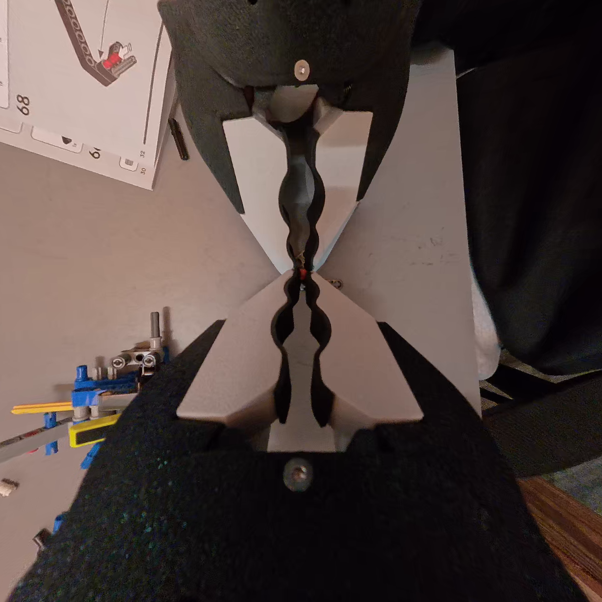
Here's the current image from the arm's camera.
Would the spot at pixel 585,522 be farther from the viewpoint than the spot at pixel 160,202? yep
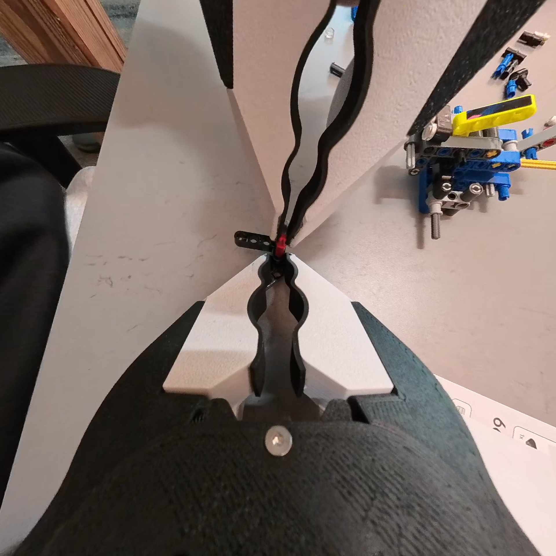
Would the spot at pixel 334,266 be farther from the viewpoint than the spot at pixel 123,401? yep
